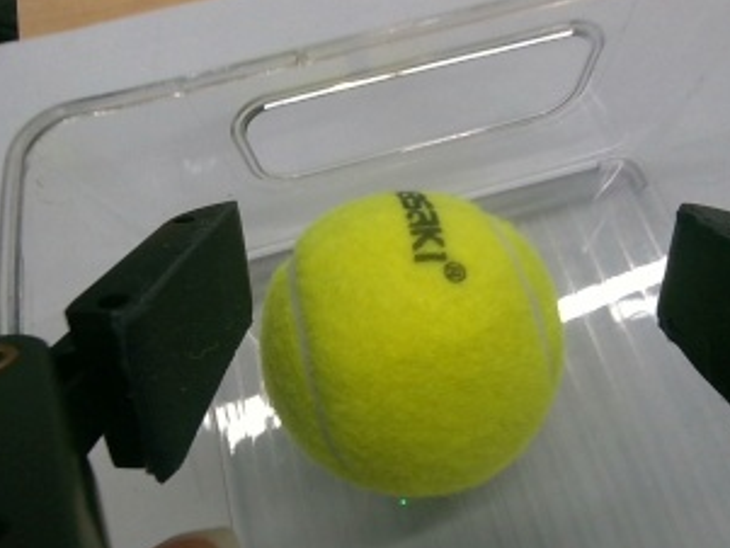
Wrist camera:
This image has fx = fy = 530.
From the camera's point of view, is the point at [367, 534] more than 5.9 centimeters away? yes
Work out how far the point at [663, 357] is from the tennis ball @ [413, 343]. approx. 9.9 centimeters
How far into the scene is the point at [663, 357], counting from the camera? approx. 14.6 centimeters
I'm wondering how far the point at [129, 493] is from the point at [401, 520]. approx. 7.2 centimeters
camera to the tennis ball @ [413, 343] distance pls approx. 8.8 centimeters
Is the point at [401, 520] more remote from the camera than the point at [714, 229]? yes
What is the distance between the camera and the point at [129, 493]? approx. 14.4 centimeters
Between the point at [532, 197] and the point at [100, 316], what's closest to the camera? the point at [100, 316]
